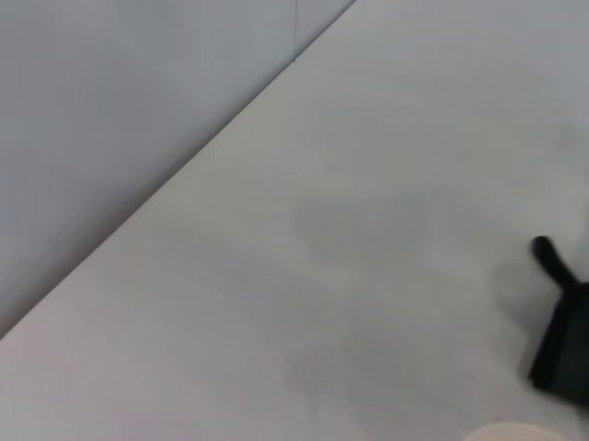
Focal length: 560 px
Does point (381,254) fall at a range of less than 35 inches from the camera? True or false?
true

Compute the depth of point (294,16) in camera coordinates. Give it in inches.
20.2 inches

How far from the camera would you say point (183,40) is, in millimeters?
393 millimeters

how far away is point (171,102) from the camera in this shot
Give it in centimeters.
41.8 centimeters

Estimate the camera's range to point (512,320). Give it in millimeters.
382 millimeters

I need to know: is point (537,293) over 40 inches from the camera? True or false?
false

